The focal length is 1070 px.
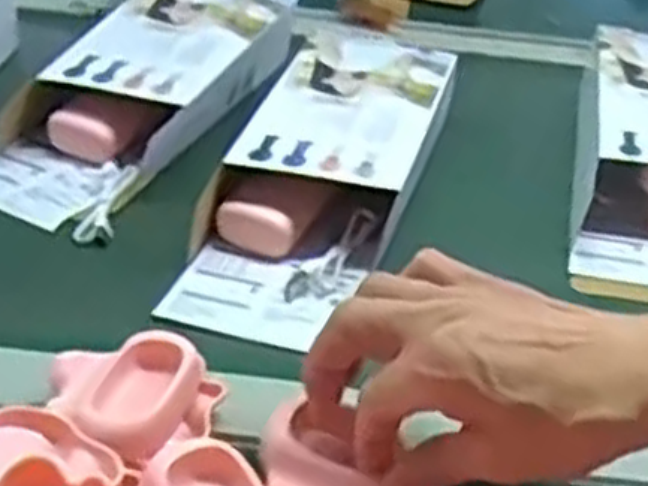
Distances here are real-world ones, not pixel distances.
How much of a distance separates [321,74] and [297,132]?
74 millimetres

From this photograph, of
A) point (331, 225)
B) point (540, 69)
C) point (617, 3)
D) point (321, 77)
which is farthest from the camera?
point (617, 3)

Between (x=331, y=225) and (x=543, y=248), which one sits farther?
(x=543, y=248)

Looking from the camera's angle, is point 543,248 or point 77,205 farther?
point 543,248

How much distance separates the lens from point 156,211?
63.6cm

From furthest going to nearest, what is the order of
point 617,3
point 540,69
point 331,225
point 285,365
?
point 617,3 > point 540,69 > point 331,225 > point 285,365

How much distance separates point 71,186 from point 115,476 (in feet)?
0.815

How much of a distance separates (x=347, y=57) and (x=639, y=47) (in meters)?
0.202

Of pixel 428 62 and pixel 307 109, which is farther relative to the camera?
pixel 428 62

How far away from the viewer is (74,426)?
43.3 centimetres

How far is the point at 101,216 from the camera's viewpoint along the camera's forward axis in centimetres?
59.7

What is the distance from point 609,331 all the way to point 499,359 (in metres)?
0.042

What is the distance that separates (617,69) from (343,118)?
0.201 m

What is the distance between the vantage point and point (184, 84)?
25.01 inches

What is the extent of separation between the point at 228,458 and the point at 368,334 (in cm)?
7.2

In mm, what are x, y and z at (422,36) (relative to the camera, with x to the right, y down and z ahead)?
(77, -160, 822)

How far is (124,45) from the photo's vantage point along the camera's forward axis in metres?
0.673

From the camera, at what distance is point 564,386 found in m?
0.366

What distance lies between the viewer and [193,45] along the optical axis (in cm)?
67.1

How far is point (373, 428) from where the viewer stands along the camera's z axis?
0.404m

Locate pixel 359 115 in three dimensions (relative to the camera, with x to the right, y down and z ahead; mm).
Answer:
(21, -72, 605)

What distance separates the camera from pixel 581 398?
364 millimetres

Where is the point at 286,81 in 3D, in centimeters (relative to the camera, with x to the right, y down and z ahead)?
(-2.2, -9.6, 63.7)
